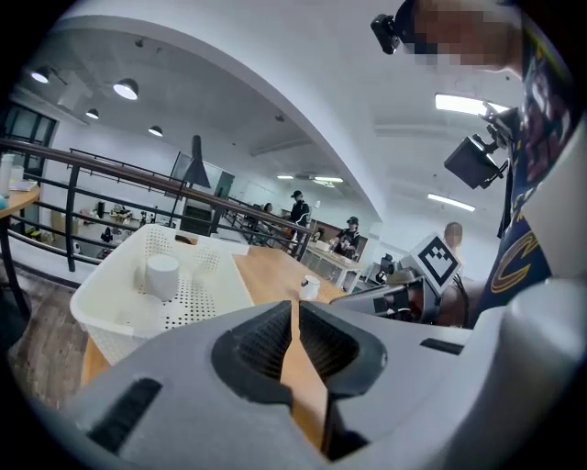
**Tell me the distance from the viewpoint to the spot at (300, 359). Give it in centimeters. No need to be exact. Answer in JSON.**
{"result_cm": 26}

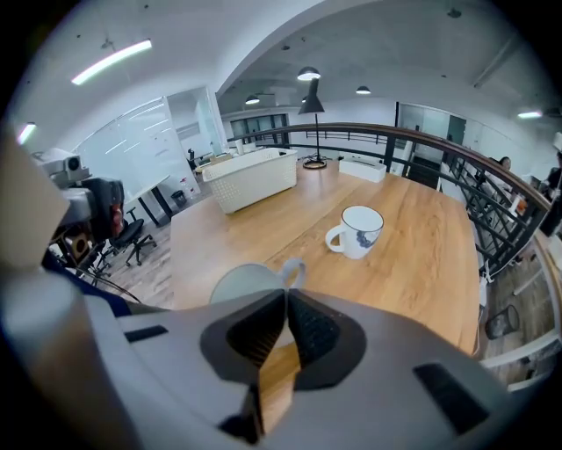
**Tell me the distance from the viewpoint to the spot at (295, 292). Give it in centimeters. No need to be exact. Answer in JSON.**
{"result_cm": 10}

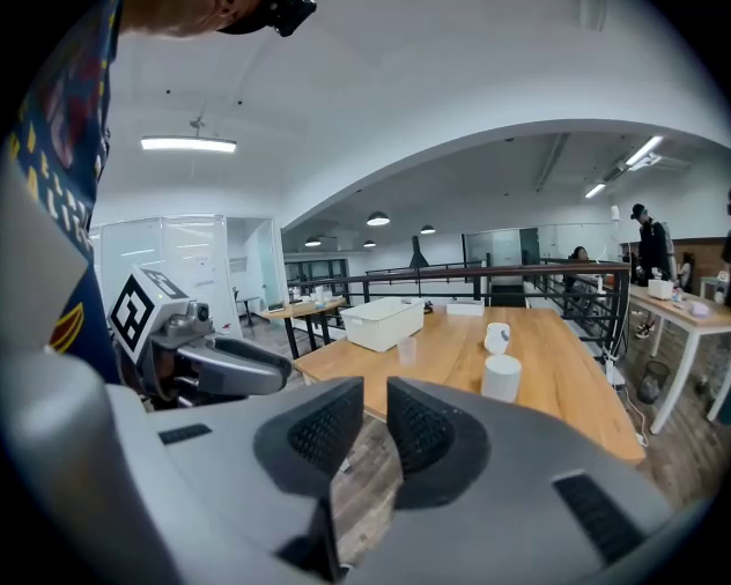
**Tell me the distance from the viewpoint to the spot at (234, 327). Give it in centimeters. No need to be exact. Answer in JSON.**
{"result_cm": 264}

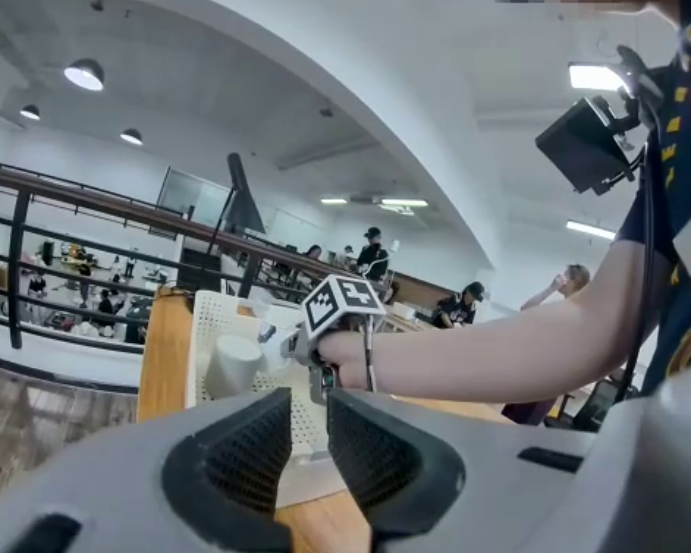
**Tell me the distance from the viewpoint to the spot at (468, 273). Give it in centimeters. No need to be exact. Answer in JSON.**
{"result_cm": 467}

